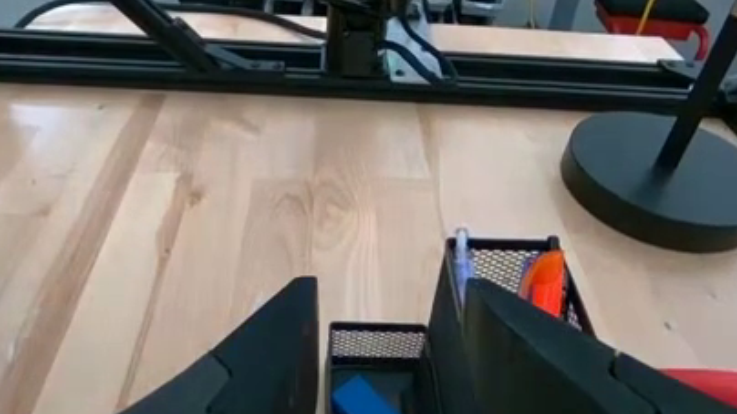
From the camera's viewpoint, the farther of the orange pen seen at (x=540, y=279) and the surface at (x=404, y=194) is the surface at (x=404, y=194).
The distance from the camera to the surface at (x=15, y=314) is 33.6 centimetres.
The estimated depth of the surface at (x=280, y=124) from the camera is 51.3 centimetres.
